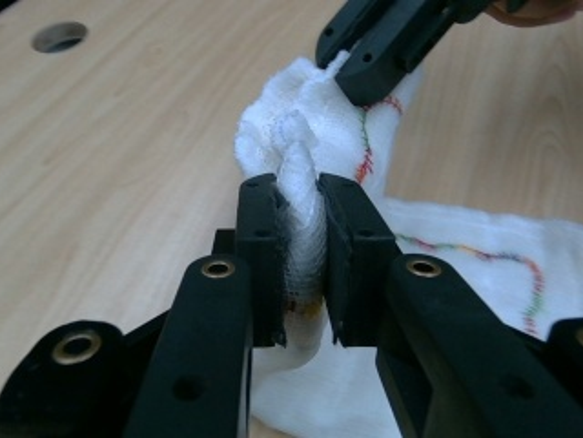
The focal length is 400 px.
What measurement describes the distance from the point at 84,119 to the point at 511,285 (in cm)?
29.5

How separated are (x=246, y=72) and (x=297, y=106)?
0.649 feet

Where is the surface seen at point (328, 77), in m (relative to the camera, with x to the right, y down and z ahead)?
(0.013, -0.050, 0.141)

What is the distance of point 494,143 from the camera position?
267mm

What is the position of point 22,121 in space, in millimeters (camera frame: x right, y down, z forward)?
(-200, -73, 282)

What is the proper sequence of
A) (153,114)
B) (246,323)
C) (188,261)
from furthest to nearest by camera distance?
(153,114) → (188,261) → (246,323)

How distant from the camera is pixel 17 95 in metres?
0.30

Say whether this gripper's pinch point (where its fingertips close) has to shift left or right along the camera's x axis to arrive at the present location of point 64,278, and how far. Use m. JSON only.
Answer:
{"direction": "left", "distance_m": 0.124}

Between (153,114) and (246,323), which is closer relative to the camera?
(246,323)

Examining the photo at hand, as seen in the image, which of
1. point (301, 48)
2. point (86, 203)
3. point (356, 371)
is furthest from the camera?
point (301, 48)

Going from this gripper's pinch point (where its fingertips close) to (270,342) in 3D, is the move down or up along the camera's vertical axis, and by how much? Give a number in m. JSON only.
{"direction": "down", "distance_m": 0.031}

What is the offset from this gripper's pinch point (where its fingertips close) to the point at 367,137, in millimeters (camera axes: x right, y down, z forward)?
(28, -25, 36)

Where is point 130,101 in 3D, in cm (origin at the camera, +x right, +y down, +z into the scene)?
(-12.2, -8.9, 29.3)

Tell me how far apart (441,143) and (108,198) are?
21.9cm

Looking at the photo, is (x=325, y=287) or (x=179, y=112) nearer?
(x=325, y=287)

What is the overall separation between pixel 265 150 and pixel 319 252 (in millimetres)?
42

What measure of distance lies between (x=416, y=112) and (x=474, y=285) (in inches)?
5.22

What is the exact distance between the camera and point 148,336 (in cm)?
6.9

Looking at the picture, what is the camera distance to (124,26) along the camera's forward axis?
1.150 feet

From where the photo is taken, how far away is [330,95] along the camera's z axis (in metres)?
0.14

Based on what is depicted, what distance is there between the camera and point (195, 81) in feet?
1.00

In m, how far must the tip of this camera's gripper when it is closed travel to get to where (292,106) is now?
0.04

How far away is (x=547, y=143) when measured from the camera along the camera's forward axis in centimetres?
26.7

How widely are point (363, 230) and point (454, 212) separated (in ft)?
0.56

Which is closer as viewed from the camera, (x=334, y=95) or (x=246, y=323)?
(x=246, y=323)

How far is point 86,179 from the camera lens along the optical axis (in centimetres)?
25.0

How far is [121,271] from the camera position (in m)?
0.21
